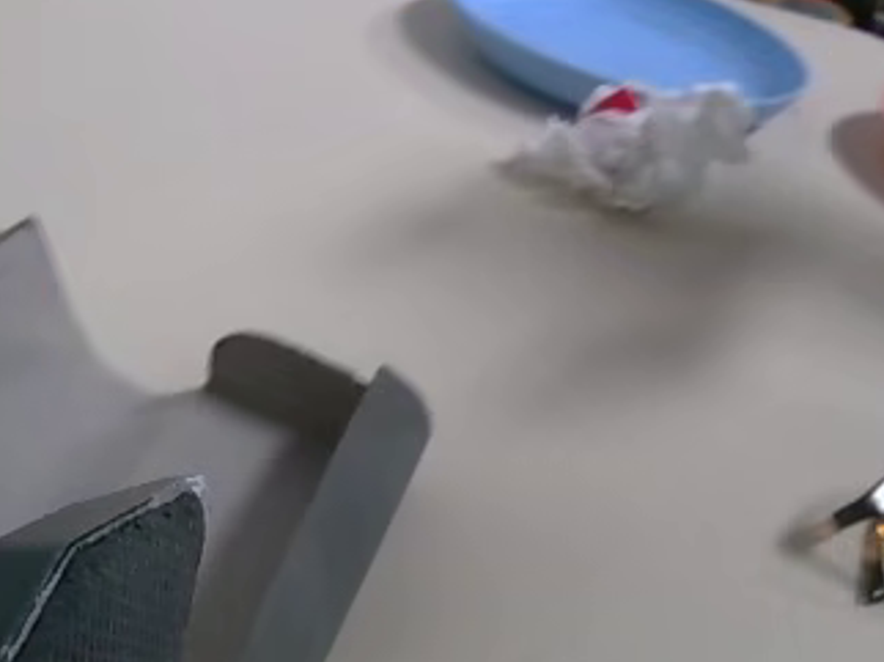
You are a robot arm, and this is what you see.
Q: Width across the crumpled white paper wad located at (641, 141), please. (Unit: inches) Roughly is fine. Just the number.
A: 2
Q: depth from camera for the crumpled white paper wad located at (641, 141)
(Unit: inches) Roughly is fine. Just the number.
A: 16
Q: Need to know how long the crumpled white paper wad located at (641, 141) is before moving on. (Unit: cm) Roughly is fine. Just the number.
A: 8
